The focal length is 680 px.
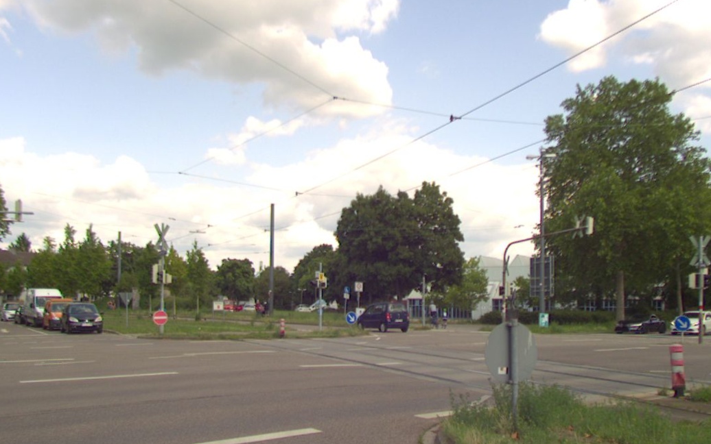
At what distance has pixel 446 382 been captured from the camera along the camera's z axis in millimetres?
12678

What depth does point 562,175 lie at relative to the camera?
2032 inches

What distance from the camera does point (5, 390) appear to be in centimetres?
1082

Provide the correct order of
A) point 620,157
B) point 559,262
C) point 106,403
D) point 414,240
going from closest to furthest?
point 106,403, point 620,157, point 559,262, point 414,240

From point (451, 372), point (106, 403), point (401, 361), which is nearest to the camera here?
point (106, 403)

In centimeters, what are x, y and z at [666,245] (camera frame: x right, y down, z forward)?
(2137, 166, 4815)

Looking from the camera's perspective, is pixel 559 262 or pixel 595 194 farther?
pixel 559 262

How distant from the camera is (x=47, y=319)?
39.4m

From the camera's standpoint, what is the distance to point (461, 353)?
2197 centimetres

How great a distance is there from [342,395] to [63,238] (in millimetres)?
48509

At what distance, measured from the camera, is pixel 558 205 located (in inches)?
2116

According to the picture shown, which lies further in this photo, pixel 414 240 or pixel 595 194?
pixel 414 240

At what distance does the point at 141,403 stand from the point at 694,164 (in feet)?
159

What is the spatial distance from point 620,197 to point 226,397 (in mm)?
43396

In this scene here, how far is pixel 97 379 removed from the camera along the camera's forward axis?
496 inches

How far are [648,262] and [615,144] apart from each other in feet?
29.2

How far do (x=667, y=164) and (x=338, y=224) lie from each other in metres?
27.9

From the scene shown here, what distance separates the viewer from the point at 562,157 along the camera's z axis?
5268cm

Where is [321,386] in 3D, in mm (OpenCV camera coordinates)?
(-577, 2713, 11356)

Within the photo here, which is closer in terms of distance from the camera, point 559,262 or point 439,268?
point 559,262

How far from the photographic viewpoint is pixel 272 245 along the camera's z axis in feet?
226

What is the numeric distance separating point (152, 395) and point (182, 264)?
51890 mm

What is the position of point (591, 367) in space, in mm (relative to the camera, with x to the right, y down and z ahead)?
(5673, 3438, 16525)
